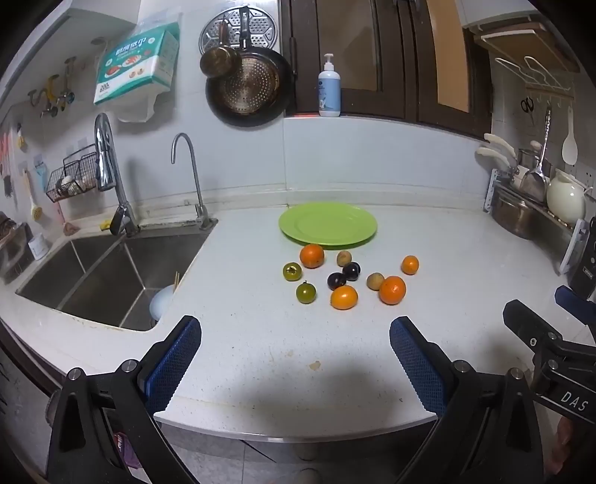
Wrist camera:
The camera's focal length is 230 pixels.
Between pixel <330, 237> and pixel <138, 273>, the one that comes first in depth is pixel <330, 237>.
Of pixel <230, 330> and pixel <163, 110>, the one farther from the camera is pixel <163, 110>.
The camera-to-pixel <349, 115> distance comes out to 56 centimetres.
